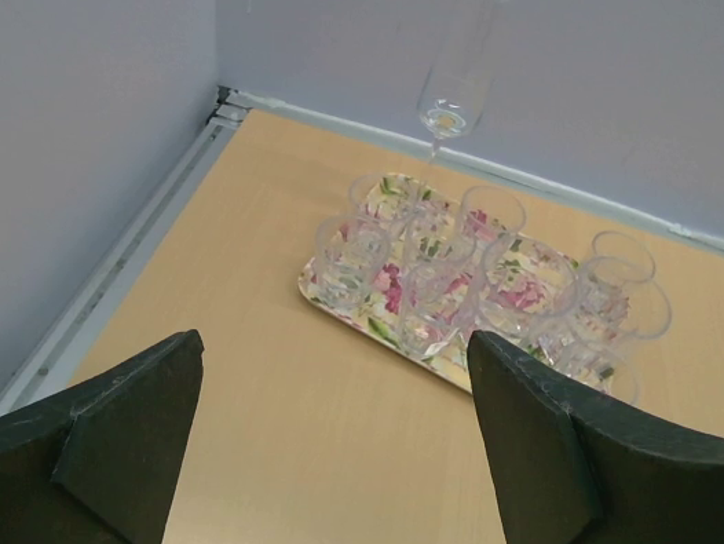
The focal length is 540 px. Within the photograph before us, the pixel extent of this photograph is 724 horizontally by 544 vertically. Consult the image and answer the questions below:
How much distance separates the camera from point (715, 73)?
0.546 meters

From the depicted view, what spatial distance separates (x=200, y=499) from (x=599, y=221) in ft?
1.764

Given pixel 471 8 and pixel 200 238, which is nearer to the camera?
pixel 471 8

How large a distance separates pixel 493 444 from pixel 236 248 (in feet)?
1.403

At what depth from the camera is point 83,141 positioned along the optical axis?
1.480 ft

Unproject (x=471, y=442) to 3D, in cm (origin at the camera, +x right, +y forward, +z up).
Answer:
(9.0, 43.9, -14.0)

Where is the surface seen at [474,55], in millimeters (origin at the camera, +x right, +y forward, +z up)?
(92, 446, 178)

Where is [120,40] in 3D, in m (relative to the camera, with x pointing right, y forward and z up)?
(-0.207, 0.460, 0.198)

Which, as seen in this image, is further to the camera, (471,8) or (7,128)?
(471,8)

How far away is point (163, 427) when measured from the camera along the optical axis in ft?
0.384

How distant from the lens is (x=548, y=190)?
683mm

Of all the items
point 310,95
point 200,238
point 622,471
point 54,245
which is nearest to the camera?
point 622,471

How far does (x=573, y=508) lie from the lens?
0.259ft

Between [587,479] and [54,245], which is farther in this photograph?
[54,245]

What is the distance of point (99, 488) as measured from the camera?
0.291 ft

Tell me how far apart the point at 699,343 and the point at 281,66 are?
0.567 metres

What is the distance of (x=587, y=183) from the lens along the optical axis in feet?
2.229

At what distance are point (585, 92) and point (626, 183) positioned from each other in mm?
139

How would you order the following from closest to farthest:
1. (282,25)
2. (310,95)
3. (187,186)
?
(187,186) < (282,25) < (310,95)

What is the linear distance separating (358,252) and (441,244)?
0.093m

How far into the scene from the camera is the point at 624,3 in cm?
52.0

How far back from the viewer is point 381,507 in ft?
1.291

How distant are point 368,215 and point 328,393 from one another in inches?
8.10
